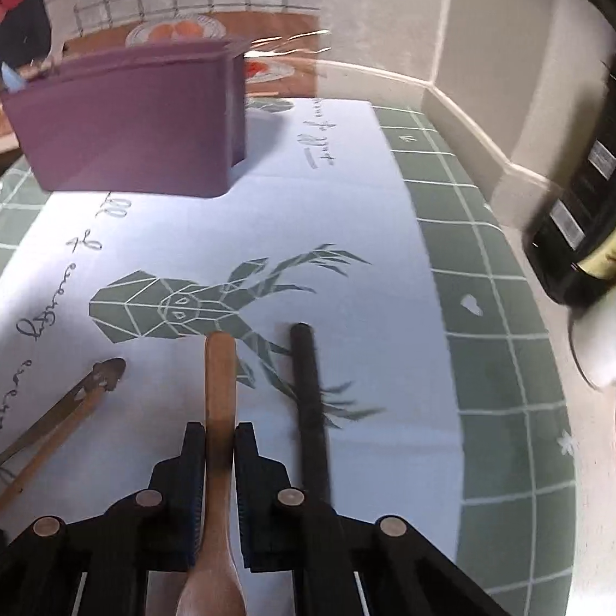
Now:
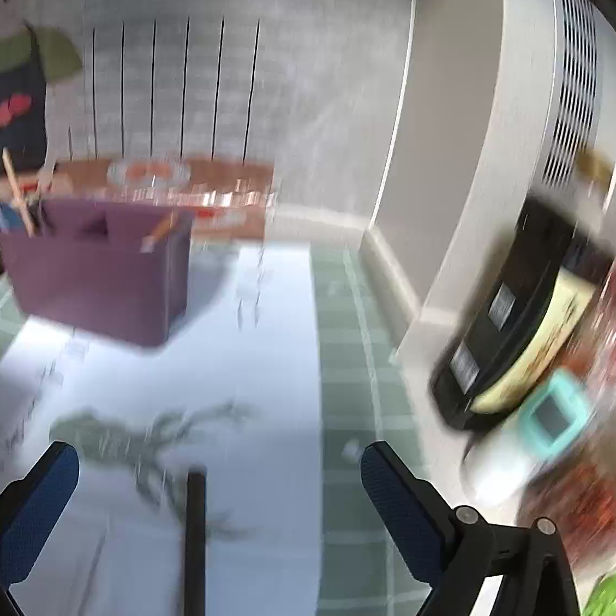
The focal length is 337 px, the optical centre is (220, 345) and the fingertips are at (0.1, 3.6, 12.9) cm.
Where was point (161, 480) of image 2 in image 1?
[251, 350]
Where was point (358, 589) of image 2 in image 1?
[501, 478]
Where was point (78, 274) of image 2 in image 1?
[110, 119]
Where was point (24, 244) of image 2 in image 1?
[38, 98]
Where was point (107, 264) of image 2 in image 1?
[149, 90]
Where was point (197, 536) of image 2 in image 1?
[312, 419]
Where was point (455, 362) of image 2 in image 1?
[554, 223]
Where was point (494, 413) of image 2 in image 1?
[600, 279]
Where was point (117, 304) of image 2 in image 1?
[165, 147]
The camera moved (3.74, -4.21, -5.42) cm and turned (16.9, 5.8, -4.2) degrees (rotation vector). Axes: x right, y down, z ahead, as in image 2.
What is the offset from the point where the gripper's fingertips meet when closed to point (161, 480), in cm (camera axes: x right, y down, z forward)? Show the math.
Match in image 1: (251, 350)
Lens distortion: too large to triangulate
Depth by eye ≈ 21.5 cm
Right of the camera ≈ -4.1 cm
Down from the camera ≈ 9.3 cm
From the fingertips = (right, down, depth) − fingertips = (-4.1, 9.3, 21.5) − (0.1, 3.6, 12.9) = (-4.2, 5.7, 8.6) cm
Between the fingers? no
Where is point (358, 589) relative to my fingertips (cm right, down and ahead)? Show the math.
Match in image 1: (501, 478)
Lens distortion: too large to triangulate
Depth by eye ≈ 15.7 cm
Right of the camera ≈ 8.7 cm
Down from the camera ≈ 15.3 cm
From the fingertips = (right, down, depth) − fingertips = (8.7, 15.3, 15.7) − (0.1, 3.6, 12.9) = (8.6, 11.7, 2.8) cm
Between the fingers? no
